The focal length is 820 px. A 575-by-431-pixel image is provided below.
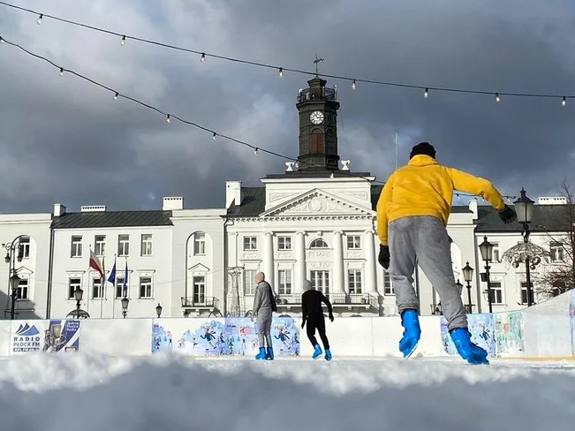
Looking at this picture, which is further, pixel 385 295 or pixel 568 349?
pixel 385 295

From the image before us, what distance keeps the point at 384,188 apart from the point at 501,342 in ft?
70.3

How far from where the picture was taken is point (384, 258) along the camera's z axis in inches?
227

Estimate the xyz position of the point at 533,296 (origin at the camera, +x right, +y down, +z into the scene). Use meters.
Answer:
(17.05, 5.58, 59.23)

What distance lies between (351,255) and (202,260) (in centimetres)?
1205

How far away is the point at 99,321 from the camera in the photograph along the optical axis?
90.1 ft

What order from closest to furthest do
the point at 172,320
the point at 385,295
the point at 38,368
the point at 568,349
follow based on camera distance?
the point at 38,368 < the point at 568,349 < the point at 172,320 < the point at 385,295

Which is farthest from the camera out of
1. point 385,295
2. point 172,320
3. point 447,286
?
point 385,295

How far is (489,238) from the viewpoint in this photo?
6789cm

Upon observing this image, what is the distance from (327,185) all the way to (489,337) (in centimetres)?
4259

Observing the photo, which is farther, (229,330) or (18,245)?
(18,245)

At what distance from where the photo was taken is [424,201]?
568cm

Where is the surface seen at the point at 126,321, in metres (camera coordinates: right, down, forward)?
(-5.53, 3.67, 28.23)

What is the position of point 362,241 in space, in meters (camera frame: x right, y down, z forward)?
(5.96, 2.06, 66.75)

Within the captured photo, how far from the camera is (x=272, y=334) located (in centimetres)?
3038

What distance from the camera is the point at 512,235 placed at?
6881 centimetres

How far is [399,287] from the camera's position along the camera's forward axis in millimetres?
5767

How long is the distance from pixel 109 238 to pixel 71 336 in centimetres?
4275

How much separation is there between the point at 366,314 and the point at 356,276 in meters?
4.64

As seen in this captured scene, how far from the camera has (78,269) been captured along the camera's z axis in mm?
68324

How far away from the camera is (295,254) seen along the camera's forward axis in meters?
66.6

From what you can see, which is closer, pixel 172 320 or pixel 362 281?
pixel 172 320

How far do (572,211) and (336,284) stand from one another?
99.4 feet
